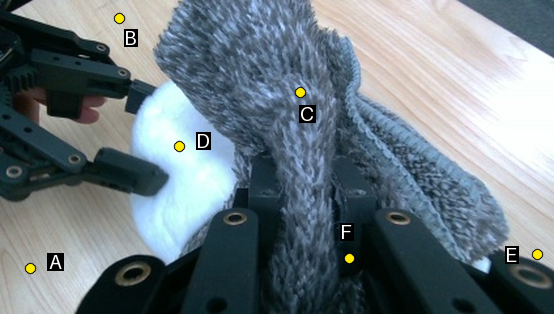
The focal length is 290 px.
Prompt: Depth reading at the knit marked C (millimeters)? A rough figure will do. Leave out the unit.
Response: 86

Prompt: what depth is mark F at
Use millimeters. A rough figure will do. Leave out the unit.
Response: 79

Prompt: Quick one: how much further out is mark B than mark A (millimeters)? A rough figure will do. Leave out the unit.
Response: 93

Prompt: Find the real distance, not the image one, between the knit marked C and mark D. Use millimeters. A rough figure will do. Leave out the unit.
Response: 90

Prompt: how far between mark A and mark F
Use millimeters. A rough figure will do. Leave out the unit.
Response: 264

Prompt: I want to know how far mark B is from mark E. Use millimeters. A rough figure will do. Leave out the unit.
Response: 440

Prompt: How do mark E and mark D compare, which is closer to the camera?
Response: mark D

